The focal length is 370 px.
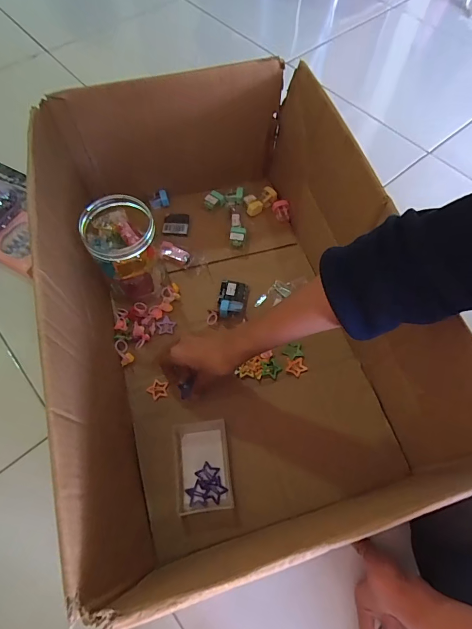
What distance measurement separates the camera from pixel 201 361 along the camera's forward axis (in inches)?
16.62

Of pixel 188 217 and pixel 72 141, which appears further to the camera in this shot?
pixel 188 217

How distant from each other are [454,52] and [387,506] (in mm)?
1452

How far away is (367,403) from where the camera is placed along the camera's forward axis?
18.73 inches

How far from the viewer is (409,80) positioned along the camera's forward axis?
4.258 ft

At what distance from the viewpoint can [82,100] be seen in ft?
1.526

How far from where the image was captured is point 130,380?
499mm

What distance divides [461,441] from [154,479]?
1.116 ft

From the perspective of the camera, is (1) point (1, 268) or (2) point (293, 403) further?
(1) point (1, 268)

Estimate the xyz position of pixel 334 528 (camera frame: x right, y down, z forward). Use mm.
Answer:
(110, 239, 408)

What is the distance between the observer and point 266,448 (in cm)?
45.1

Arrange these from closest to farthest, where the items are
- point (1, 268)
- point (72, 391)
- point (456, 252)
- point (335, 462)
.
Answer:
point (456, 252) < point (72, 391) < point (335, 462) < point (1, 268)

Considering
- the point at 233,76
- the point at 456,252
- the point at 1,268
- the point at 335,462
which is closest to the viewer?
the point at 456,252

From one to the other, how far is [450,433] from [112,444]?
353 mm

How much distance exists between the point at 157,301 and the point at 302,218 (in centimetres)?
26.5

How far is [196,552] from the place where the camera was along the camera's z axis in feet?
1.325

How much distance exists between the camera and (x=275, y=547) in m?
0.393

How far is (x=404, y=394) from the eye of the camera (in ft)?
1.411

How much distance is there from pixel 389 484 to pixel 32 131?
59.2 cm

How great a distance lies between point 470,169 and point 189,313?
72.27 inches

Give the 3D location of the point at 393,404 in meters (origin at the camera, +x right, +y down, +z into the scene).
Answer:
(0.195, 0.112, 0.454)

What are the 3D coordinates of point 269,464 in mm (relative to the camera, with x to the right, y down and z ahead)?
(41, 182, 444)

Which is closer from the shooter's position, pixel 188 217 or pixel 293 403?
pixel 293 403
